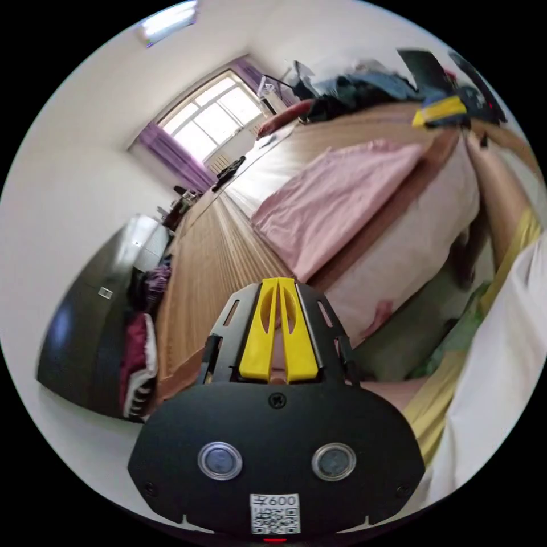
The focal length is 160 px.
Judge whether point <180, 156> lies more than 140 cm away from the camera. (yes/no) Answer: Yes.
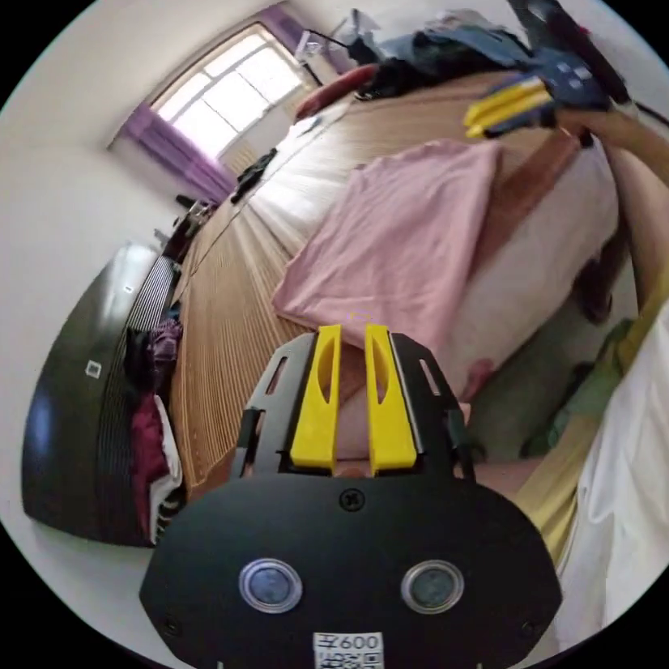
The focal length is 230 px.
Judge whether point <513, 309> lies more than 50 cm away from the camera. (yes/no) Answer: No.
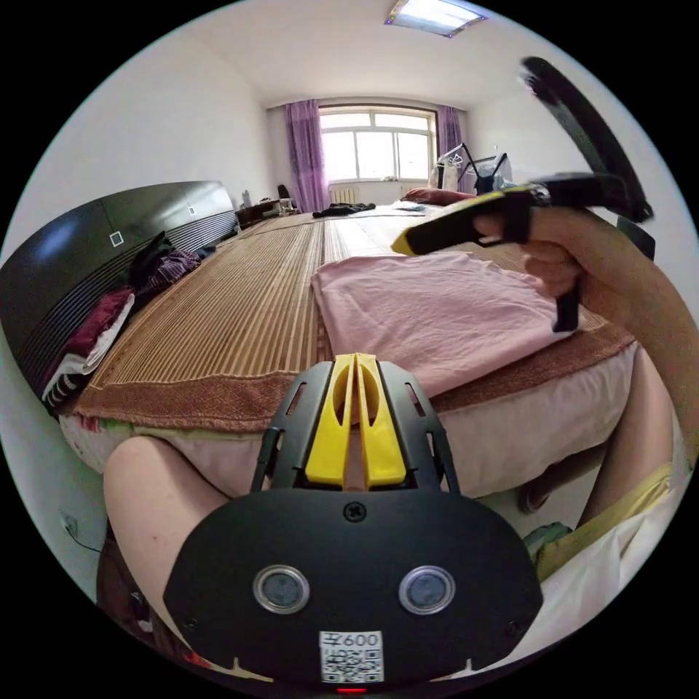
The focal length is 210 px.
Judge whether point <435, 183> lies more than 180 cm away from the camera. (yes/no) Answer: Yes.
